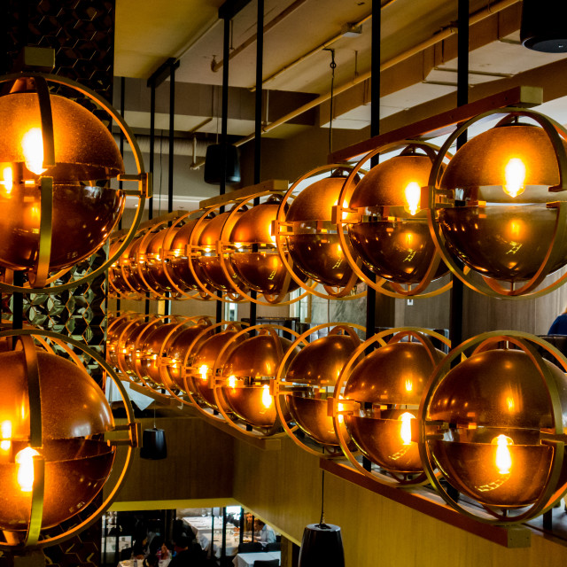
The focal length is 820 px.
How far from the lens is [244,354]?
254 cm

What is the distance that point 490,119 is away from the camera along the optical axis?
153 centimetres

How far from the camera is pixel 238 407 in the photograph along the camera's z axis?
252 cm

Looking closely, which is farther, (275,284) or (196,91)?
(196,91)

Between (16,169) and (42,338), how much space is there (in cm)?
48

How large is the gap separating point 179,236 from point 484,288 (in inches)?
75.9

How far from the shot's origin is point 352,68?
21.2 feet

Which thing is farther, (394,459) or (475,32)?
(475,32)

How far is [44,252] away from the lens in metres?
1.14

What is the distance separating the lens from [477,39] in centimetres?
527

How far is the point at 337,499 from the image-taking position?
8.12 m

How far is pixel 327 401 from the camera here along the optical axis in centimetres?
188

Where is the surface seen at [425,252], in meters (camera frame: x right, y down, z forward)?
(0.29, -0.06, 1.67)

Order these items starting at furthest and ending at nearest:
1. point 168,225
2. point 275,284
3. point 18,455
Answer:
1. point 168,225
2. point 275,284
3. point 18,455

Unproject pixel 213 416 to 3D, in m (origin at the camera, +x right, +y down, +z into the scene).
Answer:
(-0.28, 0.53, 3.26)

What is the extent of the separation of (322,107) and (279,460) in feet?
13.9

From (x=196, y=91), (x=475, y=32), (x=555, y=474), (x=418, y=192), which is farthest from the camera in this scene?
(x=196, y=91)

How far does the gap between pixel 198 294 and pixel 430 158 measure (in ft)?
6.81

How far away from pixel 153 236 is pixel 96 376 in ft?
3.47

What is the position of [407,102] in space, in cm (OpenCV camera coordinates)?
(105, -155, 702)

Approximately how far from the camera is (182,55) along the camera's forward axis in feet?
18.8

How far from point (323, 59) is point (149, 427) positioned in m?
7.71

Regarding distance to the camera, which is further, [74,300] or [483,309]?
[483,309]
